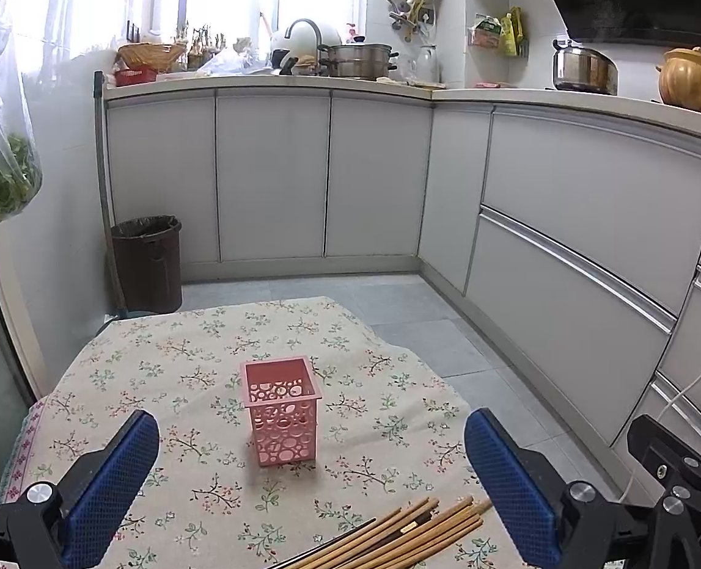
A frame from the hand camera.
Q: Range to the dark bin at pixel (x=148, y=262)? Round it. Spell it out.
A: One hundred four centimetres
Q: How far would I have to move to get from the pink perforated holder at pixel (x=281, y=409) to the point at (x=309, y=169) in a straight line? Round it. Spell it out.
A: One hundred twelve centimetres
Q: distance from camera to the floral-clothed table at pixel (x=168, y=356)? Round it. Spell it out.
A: Fifty-four centimetres
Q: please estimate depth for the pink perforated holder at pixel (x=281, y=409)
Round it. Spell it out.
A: Thirty-six centimetres
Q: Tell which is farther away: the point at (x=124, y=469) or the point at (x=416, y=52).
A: The point at (x=416, y=52)
